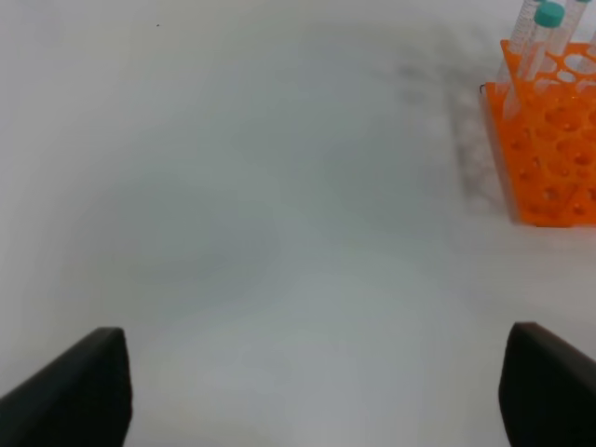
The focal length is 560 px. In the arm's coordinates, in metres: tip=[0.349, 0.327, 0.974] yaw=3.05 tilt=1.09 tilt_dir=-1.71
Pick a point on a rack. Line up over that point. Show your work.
Rack: at (549, 149)
Where the gripper would land: below the image
Offset right in the image ≈ 0.215 m
Offset up in the image ≈ 0.283 m
Image right, in the arm's axes = (cos(yaw), sin(yaw)) = (cos(3.05), sin(3.05)) = (-0.996, 0.091)
Image up, in the arm's axes = (-sin(yaw), cos(yaw)) = (-0.091, -0.996)
Move = offset right × image right + offset up × image up = 0.215 × (-0.996, 0.091) + 0.283 × (-0.091, -0.996) = (-0.240, -0.262) m
Target = tip + move = (0.349, 0.327) + (-0.240, -0.262) = (0.109, 0.065) m
Length of the move = √((-0.240)² + (-0.262)²) = 0.355 m
Already lined up (within 0.02 m)? 0.355 ≥ 0.02, so no
